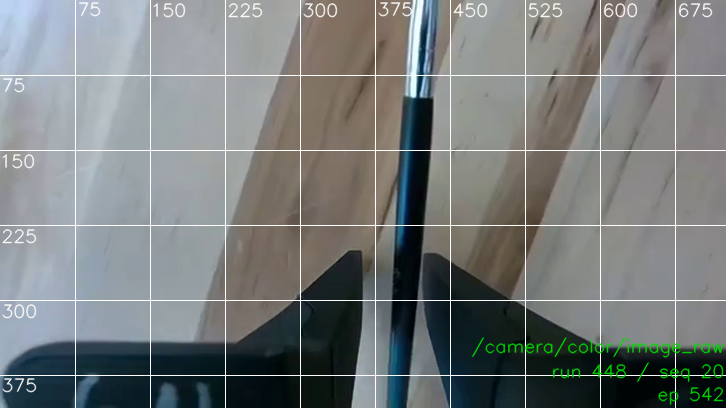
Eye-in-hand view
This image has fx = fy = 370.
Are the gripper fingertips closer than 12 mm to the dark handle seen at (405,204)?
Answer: No
